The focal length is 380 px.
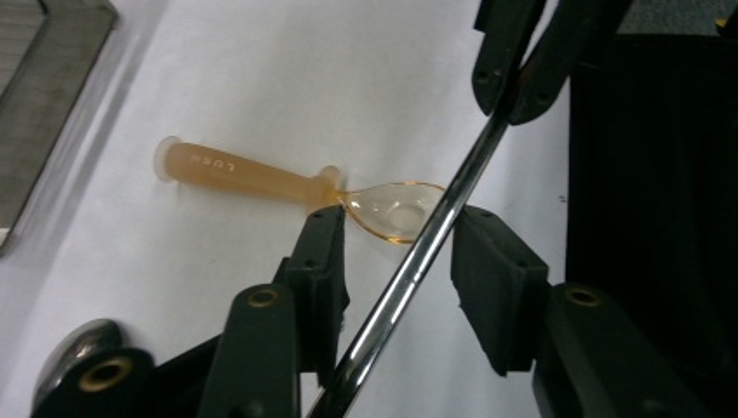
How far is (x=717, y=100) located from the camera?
0.173 m

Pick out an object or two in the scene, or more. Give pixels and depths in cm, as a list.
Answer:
- white worktop (288, 79): 19.1 cm
- orange plastic spoon (288, 185): 16.1 cm

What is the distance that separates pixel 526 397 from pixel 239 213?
0.137m

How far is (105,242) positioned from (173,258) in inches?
1.39

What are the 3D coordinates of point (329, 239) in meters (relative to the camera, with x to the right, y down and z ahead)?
(-0.009, 0.007, 0.085)

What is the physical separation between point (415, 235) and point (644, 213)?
10.1 centimetres

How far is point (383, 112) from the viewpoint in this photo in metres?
0.179

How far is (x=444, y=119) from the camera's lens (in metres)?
0.175

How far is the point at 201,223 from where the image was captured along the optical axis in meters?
0.169

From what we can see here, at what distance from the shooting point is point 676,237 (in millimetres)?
159

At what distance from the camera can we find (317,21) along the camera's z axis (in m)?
0.201

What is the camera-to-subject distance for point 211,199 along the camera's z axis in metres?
0.173

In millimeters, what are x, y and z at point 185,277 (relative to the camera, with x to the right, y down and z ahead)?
(-79, 29, 162)

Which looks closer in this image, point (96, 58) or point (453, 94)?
point (453, 94)

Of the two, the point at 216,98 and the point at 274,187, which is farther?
the point at 216,98

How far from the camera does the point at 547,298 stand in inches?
2.75

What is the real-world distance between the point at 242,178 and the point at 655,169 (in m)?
0.185

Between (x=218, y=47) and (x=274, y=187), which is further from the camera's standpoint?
(x=218, y=47)
